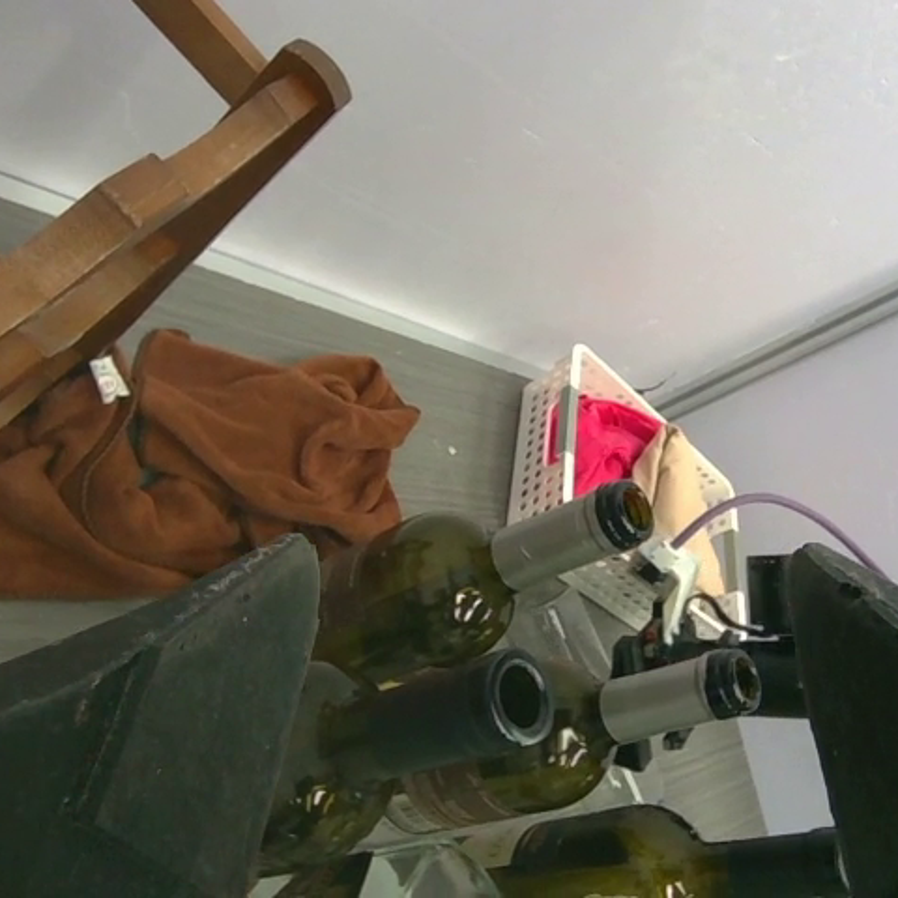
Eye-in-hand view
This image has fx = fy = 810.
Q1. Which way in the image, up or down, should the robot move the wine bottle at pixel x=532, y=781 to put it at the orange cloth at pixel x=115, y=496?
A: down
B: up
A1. B

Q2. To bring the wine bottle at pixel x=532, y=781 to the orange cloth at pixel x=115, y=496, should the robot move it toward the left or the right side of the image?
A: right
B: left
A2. B

